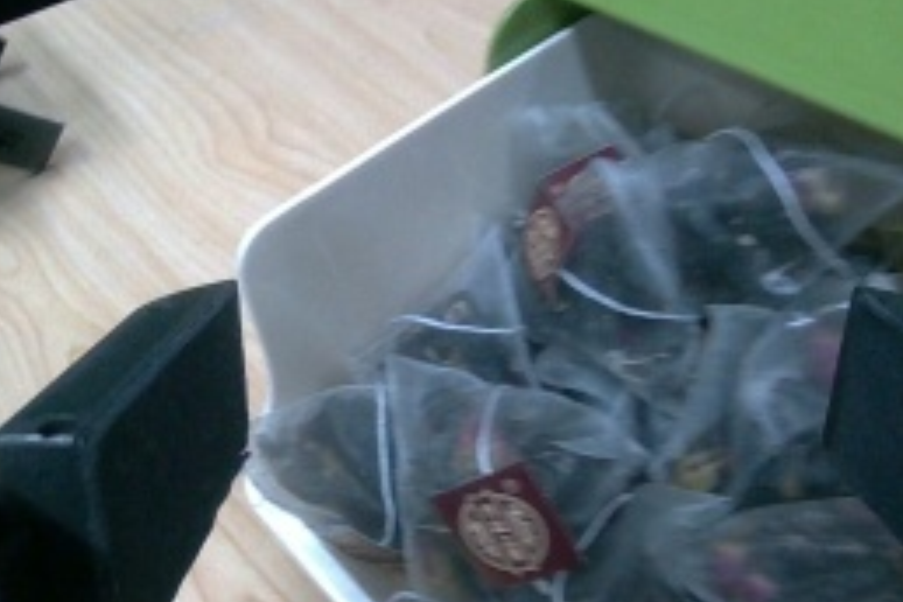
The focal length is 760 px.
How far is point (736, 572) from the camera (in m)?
0.123
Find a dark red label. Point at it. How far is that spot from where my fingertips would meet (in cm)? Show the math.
Where the fingertips would meet: pixel (520, 337), depth ≈ 11.2 cm
Dark red label: pixel (502, 516), depth ≈ 12.6 cm
Forward = object depth − fingertip depth = 12.6 − 11.2 = 1.4 cm
Right of the fingertips ≈ -0.2 cm
Down from the fingertips ≈ 3.0 cm
Distance = √(forward² + right² + down²) = √(1.4² + (-0.2)² + 3.0²) = 3.3 cm
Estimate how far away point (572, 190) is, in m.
0.158
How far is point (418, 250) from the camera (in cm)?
17.6
